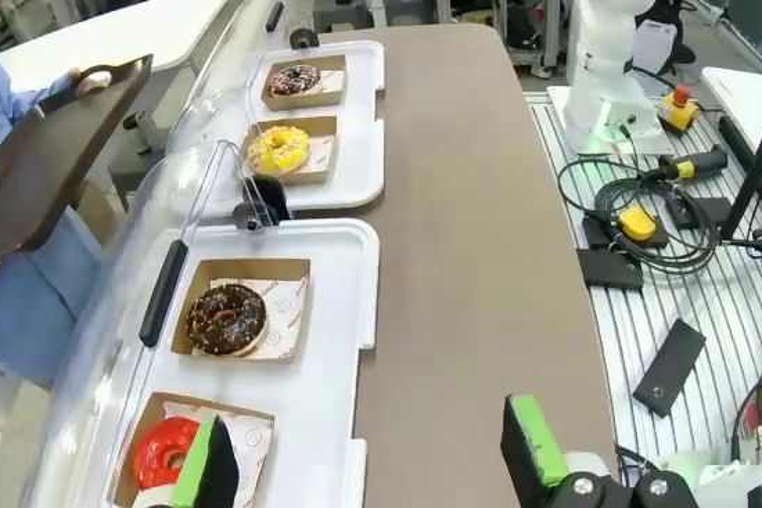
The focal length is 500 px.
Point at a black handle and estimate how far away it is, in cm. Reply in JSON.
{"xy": [164, 289], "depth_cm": 36.1}
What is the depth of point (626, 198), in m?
0.766
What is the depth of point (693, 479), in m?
0.464
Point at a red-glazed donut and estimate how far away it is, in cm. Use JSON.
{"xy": [166, 439], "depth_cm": 46.3}
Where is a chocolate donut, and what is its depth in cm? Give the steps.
Pixel: (229, 317)
Edge pixels: (187, 319), (265, 319)
Size in pixels = 265 - 187 = 78 px
True size ≈ 9.0 cm
Distance from the camera = focal length * true size / size in pixels = 500 * 9.0 / 78 = 57.7 cm
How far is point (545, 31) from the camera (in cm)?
213.9
